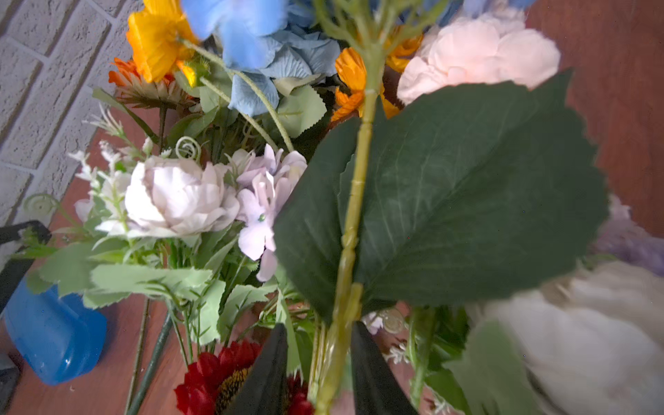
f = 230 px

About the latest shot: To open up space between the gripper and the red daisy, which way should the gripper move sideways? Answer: right
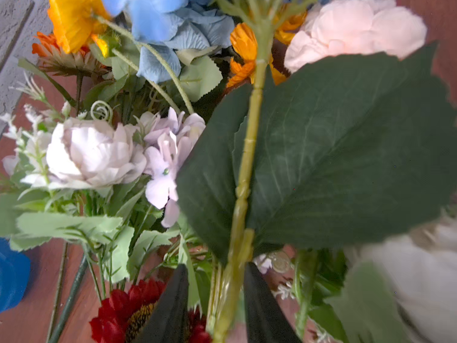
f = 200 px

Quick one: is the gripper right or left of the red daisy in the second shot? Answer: right
